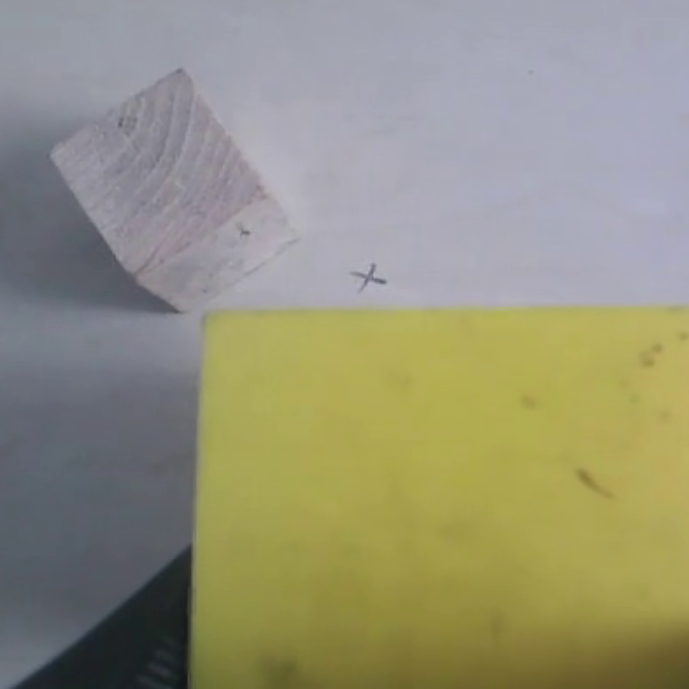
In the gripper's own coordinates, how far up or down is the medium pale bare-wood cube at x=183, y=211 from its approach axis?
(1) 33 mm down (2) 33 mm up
2
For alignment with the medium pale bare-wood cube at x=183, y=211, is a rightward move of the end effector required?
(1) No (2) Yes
1
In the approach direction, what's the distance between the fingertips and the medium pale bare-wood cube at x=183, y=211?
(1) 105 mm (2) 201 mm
1
